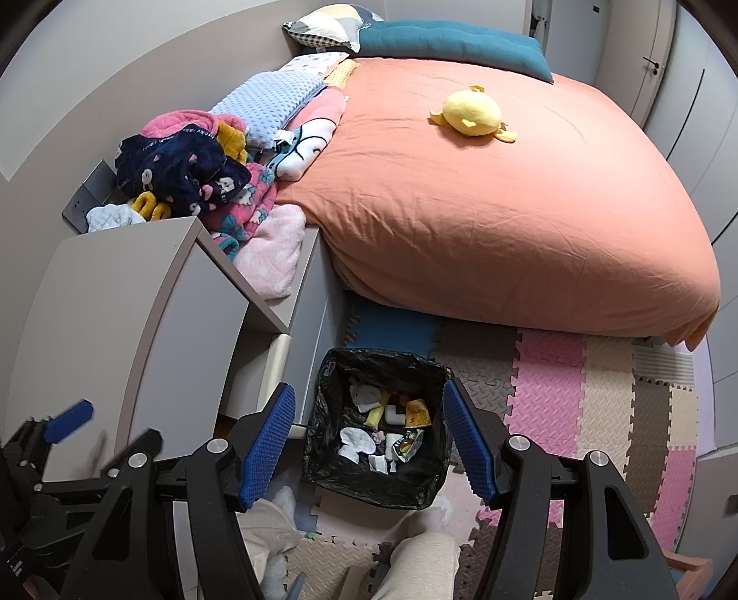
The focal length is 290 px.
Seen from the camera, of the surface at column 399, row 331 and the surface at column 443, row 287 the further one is the surface at column 399, row 331.
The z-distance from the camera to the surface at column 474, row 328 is 0.958 m.
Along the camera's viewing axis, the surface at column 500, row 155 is 0.708 m out.
